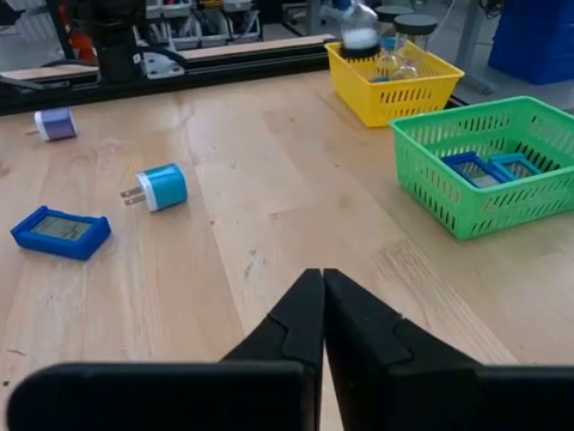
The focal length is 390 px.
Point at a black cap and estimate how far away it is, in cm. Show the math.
Location: (415, 24)
Edges: (394, 25), (437, 25)
Span in pixels = 437 - 394 = 43 px
Physical span ≈ 4.4 cm
Depth = focal length * physical span / span in pixels = 390 * 4.4 / 43 = 39.9 cm
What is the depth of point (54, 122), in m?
0.42
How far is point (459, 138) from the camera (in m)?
0.35
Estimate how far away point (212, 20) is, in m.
2.00
